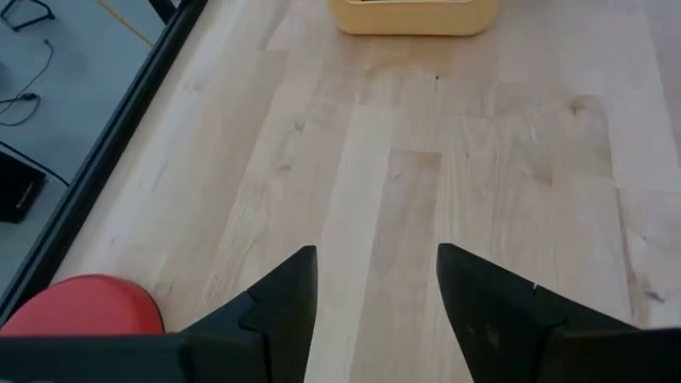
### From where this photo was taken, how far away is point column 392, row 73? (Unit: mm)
371 mm

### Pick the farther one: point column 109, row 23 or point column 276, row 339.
point column 109, row 23

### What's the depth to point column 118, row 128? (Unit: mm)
378 mm

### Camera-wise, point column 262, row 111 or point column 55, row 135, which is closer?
point column 262, row 111

